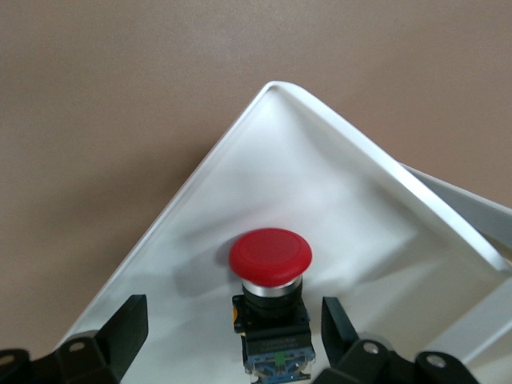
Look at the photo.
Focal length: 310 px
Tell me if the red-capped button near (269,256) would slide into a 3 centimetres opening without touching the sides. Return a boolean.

False

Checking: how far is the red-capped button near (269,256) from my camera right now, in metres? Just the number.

0.168

